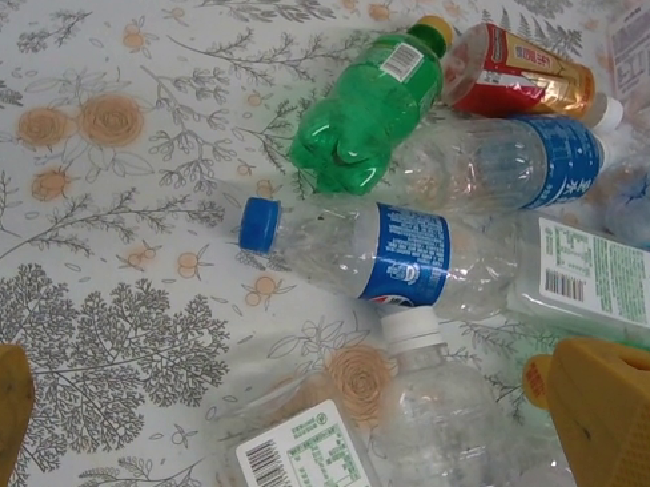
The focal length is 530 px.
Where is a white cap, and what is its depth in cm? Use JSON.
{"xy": [409, 329], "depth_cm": 27.9}
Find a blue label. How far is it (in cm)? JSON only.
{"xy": [412, 256], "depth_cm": 28.3}
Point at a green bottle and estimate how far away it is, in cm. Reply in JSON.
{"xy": [350, 132], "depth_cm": 30.6}
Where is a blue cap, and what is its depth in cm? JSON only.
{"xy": [261, 213], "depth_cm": 29.1}
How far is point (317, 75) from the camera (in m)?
0.391
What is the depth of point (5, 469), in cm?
8.7
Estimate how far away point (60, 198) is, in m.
0.306
